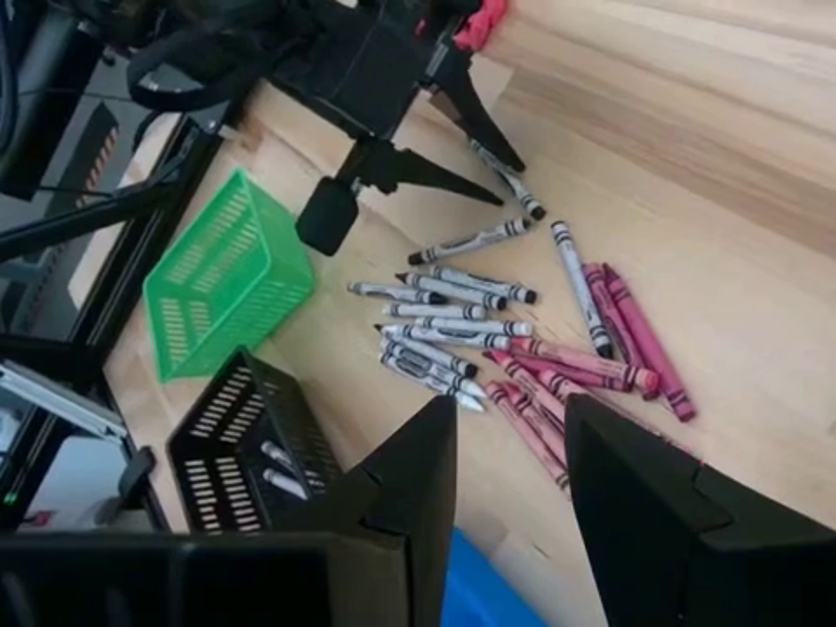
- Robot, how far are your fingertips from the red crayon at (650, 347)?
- Roughly 19.0 centimeters.
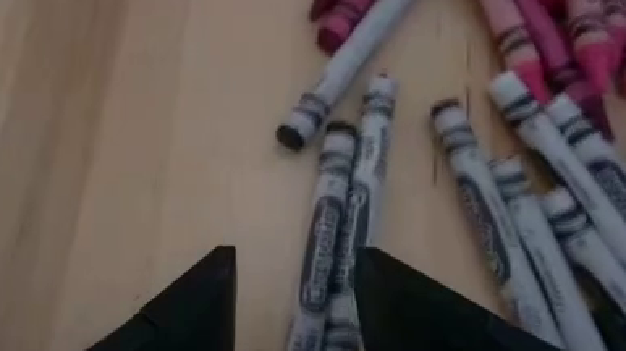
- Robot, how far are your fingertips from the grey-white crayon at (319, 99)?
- Roughly 5.3 centimeters.
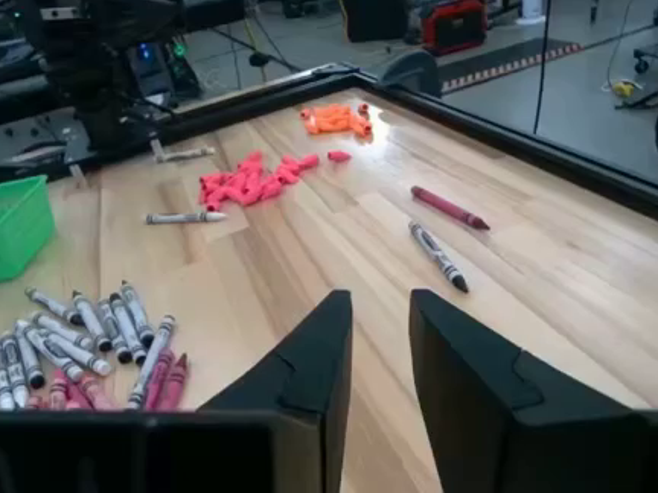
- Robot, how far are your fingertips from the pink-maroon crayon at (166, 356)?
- Roughly 24.7 centimeters.
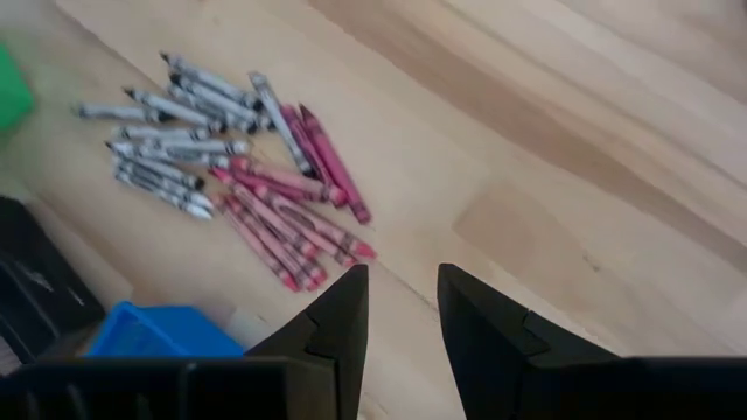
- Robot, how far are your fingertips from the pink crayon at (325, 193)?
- Roughly 14.8 centimeters.
